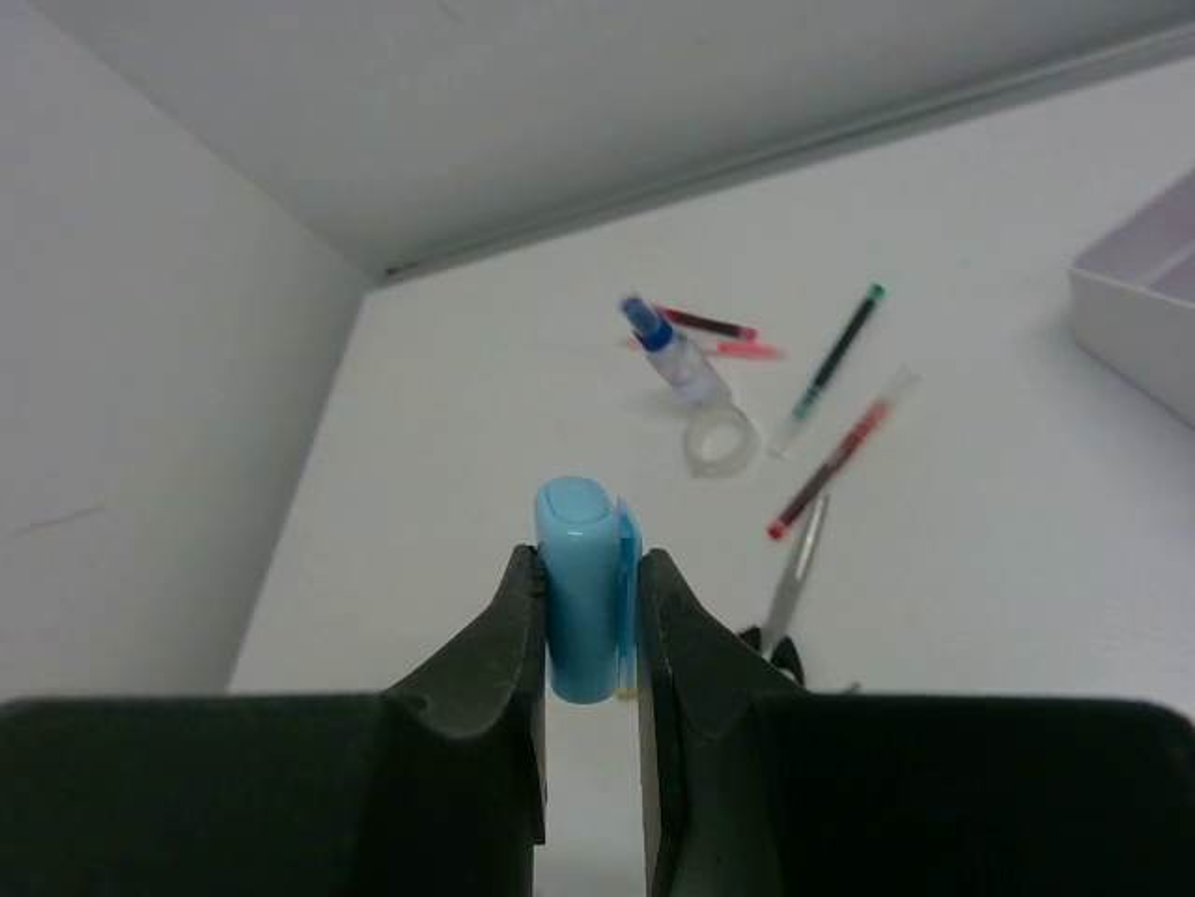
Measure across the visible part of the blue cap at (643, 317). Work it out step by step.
True span: about 3.9 cm
Endpoints: (628, 297), (664, 345)
Apparent span = sqrt((664 - 628)^2 + (345 - 297)^2) = 60 px
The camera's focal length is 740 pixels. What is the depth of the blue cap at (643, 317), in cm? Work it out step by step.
Depth = focal length * true span / apparent span = 740 * 3.9 / 60 = 48.1 cm
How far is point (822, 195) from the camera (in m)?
0.581
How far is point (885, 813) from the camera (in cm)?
3.1
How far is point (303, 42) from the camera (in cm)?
67.3
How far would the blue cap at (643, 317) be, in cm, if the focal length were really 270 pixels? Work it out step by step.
Depth = focal length * true span / apparent span = 270 * 3.9 / 60 = 17.6 cm
